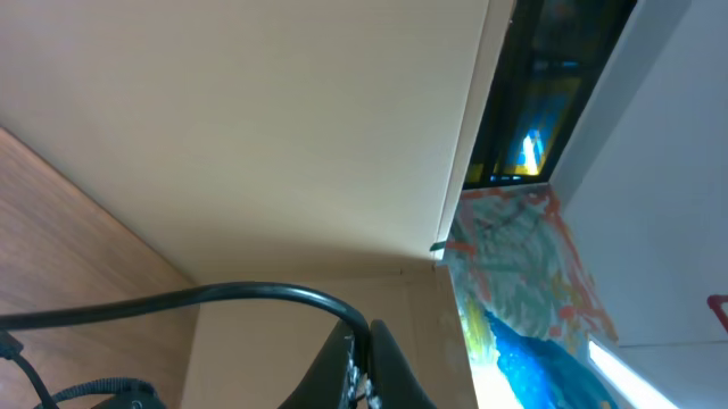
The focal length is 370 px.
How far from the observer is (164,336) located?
94.5cm

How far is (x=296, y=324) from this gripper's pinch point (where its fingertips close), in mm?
1048

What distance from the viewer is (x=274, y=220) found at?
87.6 centimetres

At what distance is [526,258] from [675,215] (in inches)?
38.52

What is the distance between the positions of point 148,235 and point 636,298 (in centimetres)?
267.7

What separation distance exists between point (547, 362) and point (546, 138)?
64.79 inches

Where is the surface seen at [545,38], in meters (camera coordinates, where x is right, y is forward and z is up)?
(1.092, 2.214, 1.015)

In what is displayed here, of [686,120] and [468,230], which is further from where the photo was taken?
[468,230]

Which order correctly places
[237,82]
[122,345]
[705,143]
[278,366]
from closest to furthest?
1. [237,82]
2. [122,345]
3. [278,366]
4. [705,143]

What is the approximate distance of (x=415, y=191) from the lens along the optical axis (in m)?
0.824

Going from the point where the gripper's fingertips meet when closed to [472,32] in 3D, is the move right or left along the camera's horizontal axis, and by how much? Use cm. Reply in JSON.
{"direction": "right", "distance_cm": 15.1}

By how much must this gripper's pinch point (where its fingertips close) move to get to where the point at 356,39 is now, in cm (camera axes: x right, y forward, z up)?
(-1.1, 41.3, 26.4)

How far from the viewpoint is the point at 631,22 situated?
84.77 inches

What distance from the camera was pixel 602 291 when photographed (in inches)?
101.40

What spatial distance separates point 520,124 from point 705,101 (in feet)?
3.642

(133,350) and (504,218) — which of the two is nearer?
(133,350)

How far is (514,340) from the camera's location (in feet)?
7.977

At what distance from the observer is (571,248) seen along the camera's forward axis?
9.138 feet

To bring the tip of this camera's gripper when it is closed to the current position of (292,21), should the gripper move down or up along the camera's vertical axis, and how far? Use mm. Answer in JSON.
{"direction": "up", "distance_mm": 275}

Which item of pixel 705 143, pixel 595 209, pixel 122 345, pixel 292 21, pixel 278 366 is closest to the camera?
pixel 292 21

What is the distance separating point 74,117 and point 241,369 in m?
0.748

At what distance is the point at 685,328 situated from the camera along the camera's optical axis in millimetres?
1965

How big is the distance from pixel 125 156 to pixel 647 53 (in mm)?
2583

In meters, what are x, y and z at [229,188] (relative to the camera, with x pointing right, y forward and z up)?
(-0.280, 0.761, 0.036)

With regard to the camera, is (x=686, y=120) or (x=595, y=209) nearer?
(x=686, y=120)

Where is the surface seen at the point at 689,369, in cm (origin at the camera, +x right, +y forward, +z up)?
(174.1, 195.8, -88.1)

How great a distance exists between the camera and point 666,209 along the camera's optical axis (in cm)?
202.5
